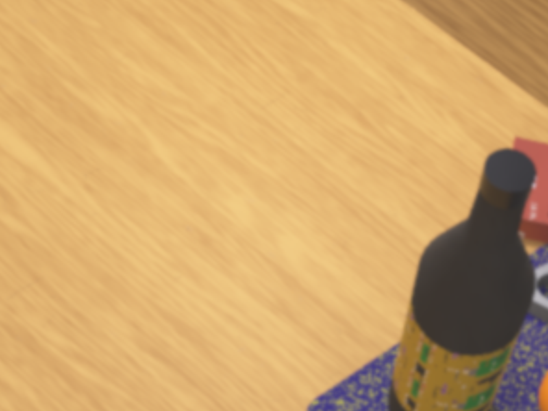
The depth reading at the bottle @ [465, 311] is 76.1 centimetres.
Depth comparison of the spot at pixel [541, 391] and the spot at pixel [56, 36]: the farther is the spot at pixel [56, 36].
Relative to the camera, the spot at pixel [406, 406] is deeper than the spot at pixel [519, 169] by 19.8 centimetres.
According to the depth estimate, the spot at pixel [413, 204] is 104.4 centimetres from the camera.
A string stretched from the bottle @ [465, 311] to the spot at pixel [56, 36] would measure 52.1 centimetres.
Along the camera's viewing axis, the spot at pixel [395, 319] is 98.3 centimetres out.
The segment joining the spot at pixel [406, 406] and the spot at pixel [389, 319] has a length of 10.7 centimetres.
